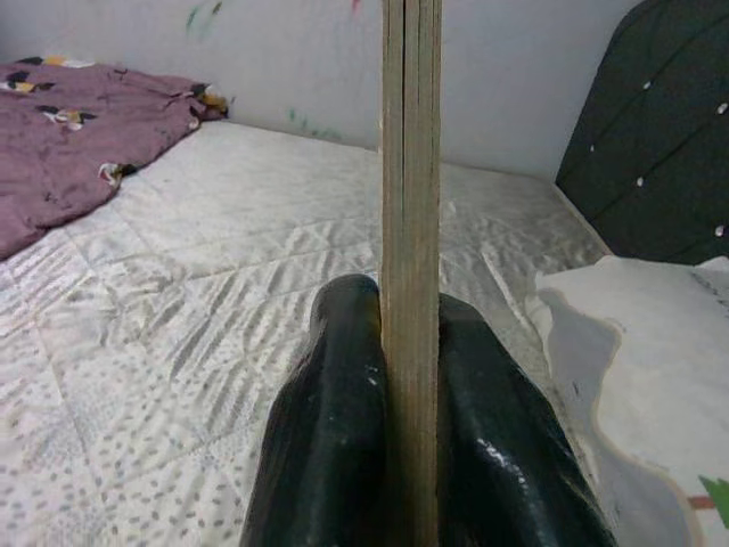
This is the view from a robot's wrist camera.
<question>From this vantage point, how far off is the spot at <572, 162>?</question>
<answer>Roughly 52.2 in.</answer>
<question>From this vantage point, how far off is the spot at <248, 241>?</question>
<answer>Roughly 33.2 in.</answer>
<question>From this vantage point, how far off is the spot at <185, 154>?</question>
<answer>Roughly 45.0 in.</answer>
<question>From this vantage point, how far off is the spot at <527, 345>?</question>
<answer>Roughly 28.8 in.</answer>
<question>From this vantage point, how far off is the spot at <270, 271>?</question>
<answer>Roughly 30.5 in.</answer>
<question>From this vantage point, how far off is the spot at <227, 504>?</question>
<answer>Roughly 17.1 in.</answer>
